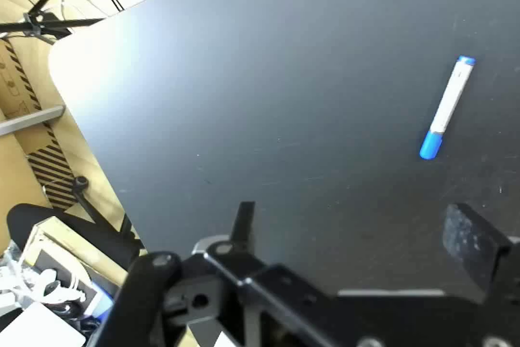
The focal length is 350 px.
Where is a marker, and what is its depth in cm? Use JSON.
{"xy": [450, 103], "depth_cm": 43.0}
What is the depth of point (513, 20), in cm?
38.5
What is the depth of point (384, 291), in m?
0.60
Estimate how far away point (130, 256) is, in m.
1.19
